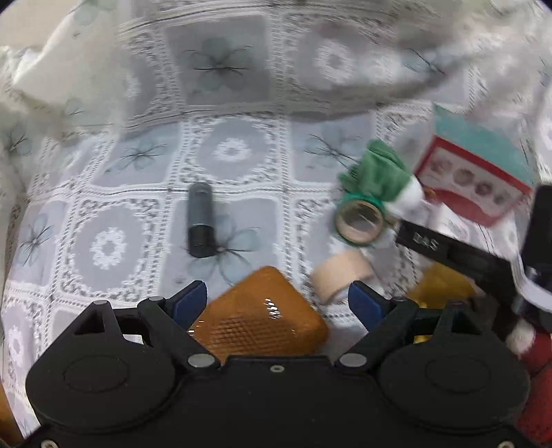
Imagine a barrier running down the right edge of the frame. Which would be nearer to it sideways, the dark tube or the beige tape roll?

the beige tape roll

Suppose the dark tube and the beige tape roll swapped positions. From the camera's view, which side of the beige tape roll would the dark tube sit on, left or right?

right

